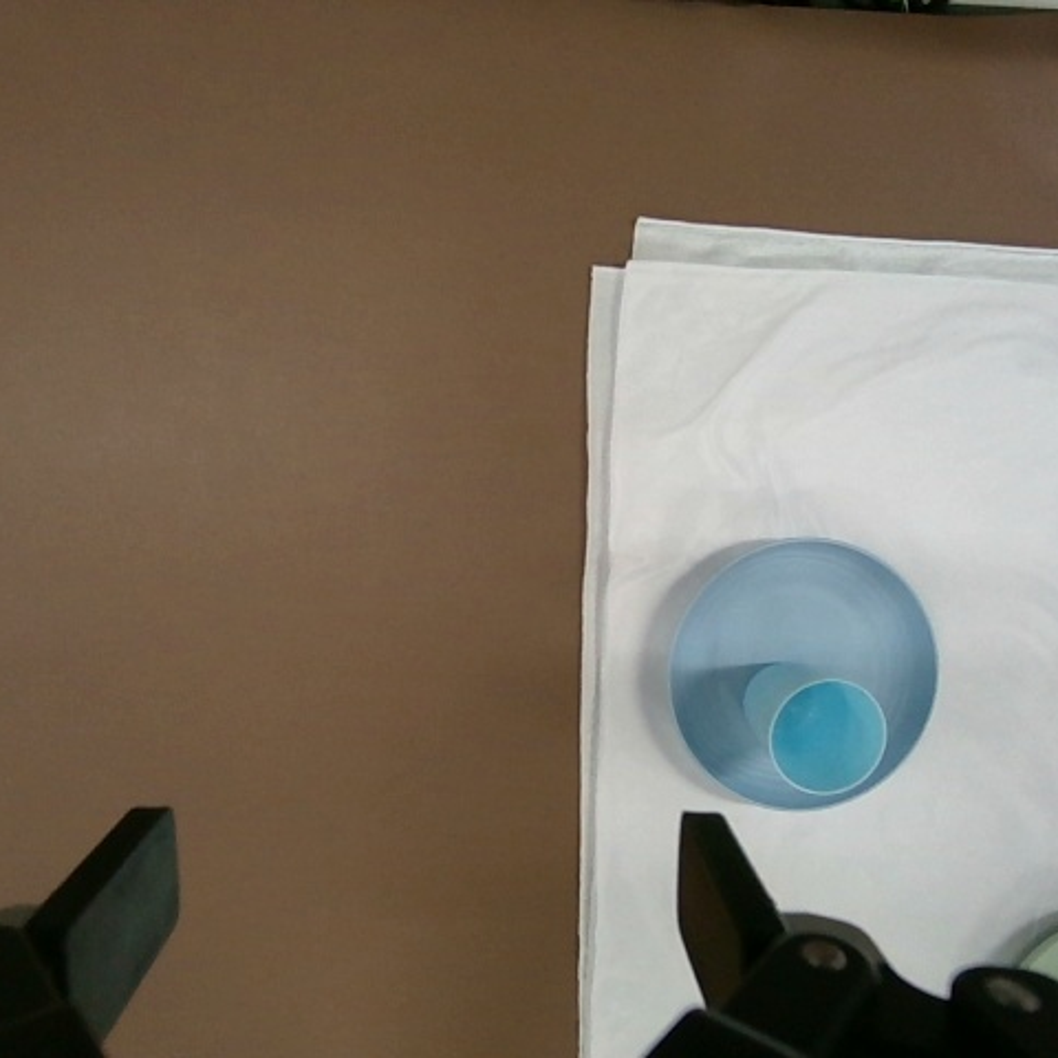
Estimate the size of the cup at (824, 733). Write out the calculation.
Actual size ≈ 9.1 cm
Edges: (782, 664), (856, 784)
Size in the image = √((856 - 782)² + (784 - 664)²) = 141 px
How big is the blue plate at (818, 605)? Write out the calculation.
Actual size ≈ 19.6 cm
Edges: (803, 541), (803, 807)
Size in the image = 807 - 541 = 266 px
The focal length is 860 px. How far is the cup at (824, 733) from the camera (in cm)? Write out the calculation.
Depth = focal length · actual size / size in the image = 860 · 9.1 / 141 = 55.5 cm
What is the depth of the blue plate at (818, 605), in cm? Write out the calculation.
Depth = focal length · actual size / size in the image = 860 · 19.6 / 266 = 63.4 cm
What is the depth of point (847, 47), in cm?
61.1
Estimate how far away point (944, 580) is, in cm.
63.2
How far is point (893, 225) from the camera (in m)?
0.619
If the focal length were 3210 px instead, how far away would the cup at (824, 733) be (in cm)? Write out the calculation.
Depth = focal length · actual size / size in the image = 3210 · 9.1 / 141 = 207.2 cm
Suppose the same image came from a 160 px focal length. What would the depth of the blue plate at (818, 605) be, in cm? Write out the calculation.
Depth = focal length · actual size / size in the image = 160 · 19.6 / 266 = 11.8 cm
